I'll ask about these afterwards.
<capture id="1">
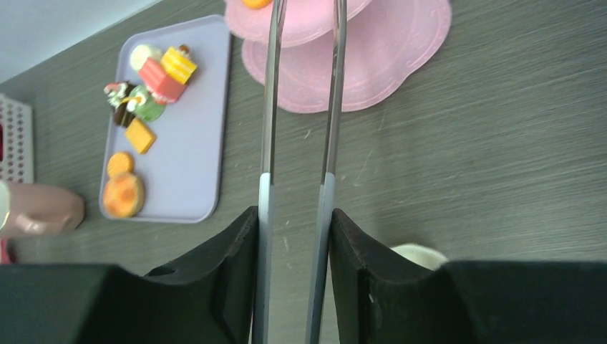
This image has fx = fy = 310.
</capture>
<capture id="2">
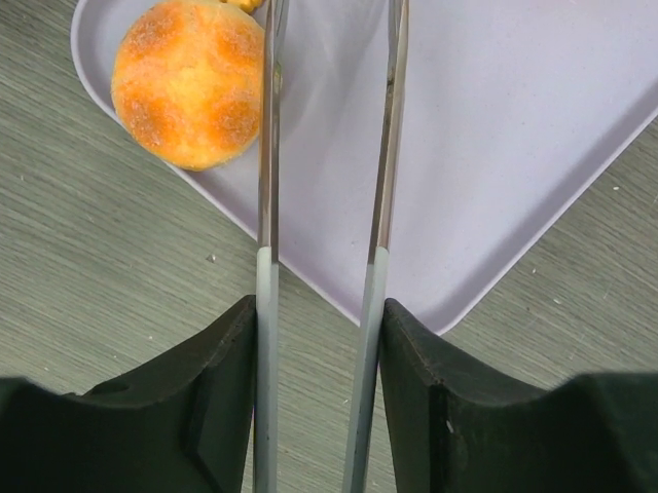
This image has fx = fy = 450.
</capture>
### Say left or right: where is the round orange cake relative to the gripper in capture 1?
Left.

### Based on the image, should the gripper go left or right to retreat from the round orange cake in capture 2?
Right.

